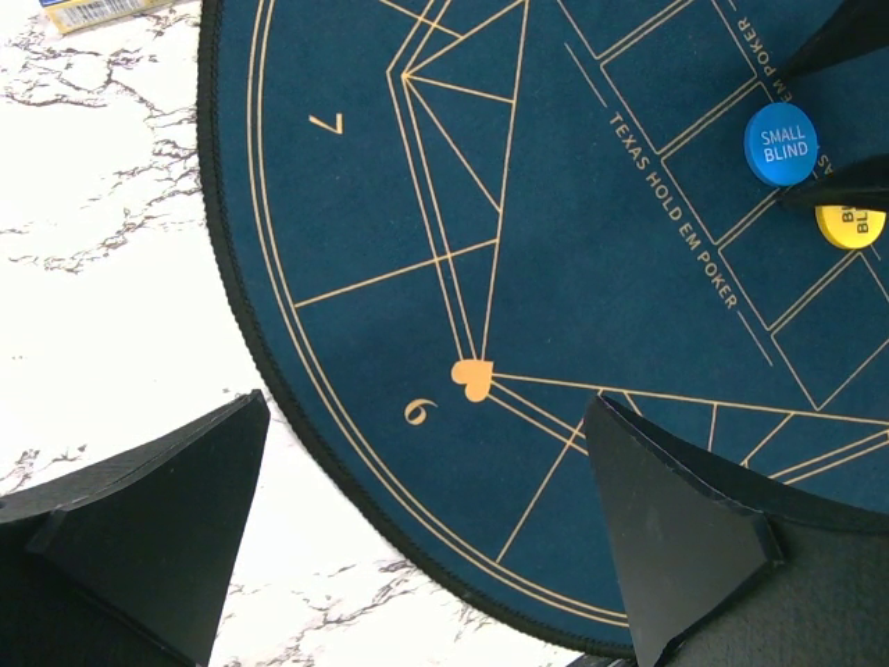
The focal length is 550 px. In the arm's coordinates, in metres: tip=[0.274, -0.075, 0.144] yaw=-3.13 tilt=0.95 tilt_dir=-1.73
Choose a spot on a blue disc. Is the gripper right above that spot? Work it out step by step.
Blue disc: at (779, 138)
Where the gripper would land: (377, 391)
Gap right in the picture ≈ 0.237 m
Gap up in the picture ≈ 0.149 m
Picture right, in the arm's axes = (cos(yaw), sin(yaw)) = (cos(-3.13), sin(-3.13)) = (-1.000, -0.012)
Picture up, in the arm's axes = (-sin(yaw), cos(yaw)) = (0.012, -1.000)
Move = gap right * picture right + gap up * picture up = 0.237 * (-1.000, -0.012) + 0.149 * (0.012, -1.000) = (-0.235, -0.152) m
New position = tip + move = (0.274, -0.075) + (-0.235, -0.152) = (0.039, -0.227) m
Distance to move = sqrt((-0.235)^2 + (-0.152)^2) = 0.280 m
Lined up (within 0.02 m)? 0.280 >= 0.02, so no
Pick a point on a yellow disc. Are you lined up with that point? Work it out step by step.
Yellow disc: at (850, 228)
Where the gripper would land: (377, 391)
Gap right in the picture ≈ 0.292 m
Gap up in the picture ≈ 0.100 m
Picture right, in the arm's axes = (cos(yaw), sin(yaw)) = (cos(-3.13), sin(-3.13)) = (-1.000, -0.012)
Picture up, in the arm's axes = (-sin(yaw), cos(yaw)) = (0.012, -1.000)
Move = gap right * picture right + gap up * picture up = 0.292 * (-1.000, -0.012) + 0.100 * (0.012, -1.000) = (-0.291, -0.104) m
New position = tip + move = (0.274, -0.075) + (-0.291, -0.104) = (-0.017, -0.179) m
Distance to move = sqrt((-0.291)^2 + (-0.104)^2) = 0.309 m
Lined up (within 0.02 m)? 0.309 >= 0.02, so no
